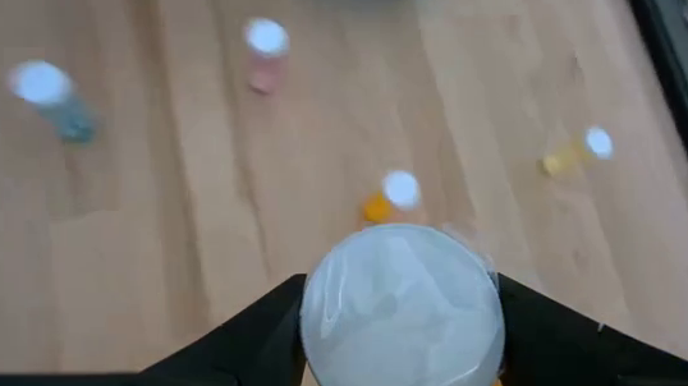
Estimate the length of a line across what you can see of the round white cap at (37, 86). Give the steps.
Actual size ≈ 2.5 cm
Edge pixels: (30, 102), (49, 64)
Size in pixels = √((49 - 30)² + (102 - 64)²) = 42 px
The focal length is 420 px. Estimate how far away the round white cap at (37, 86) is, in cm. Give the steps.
Distance = focal length · actual size / size in pixels = 420 · 2.5 / 42 = 25.0 cm
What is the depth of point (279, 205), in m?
0.33
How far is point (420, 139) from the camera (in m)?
0.38
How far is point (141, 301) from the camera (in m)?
0.28
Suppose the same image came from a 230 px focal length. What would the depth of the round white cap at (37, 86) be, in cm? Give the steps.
Distance = focal length · actual size / size in pixels = 230 · 2.5 / 42 = 13.7 cm
